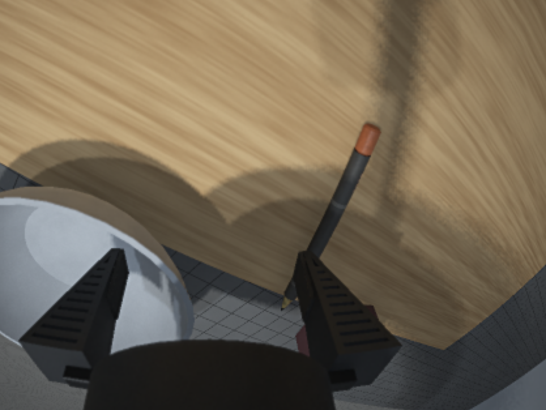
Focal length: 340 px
closer one (the pen seen at x=340, y=197, the spot at x=56, y=76) - the spot at x=56, y=76
camera-to-spot at x=340, y=192 distance - 163 mm
sensor-to-bowl seen at x=52, y=255 distance - 164 mm
the spot at x=150, y=45 range from camera - 114 mm
the spot at x=414, y=89 distance from viewpoint - 143 mm
measured depth of the spot at x=269, y=171 - 158 mm
sensor-to-spot at x=242, y=222 distance - 173 mm
